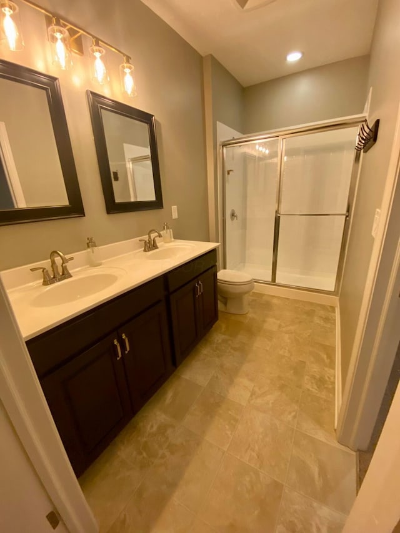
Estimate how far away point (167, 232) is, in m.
1.913
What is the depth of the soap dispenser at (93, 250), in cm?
136.5
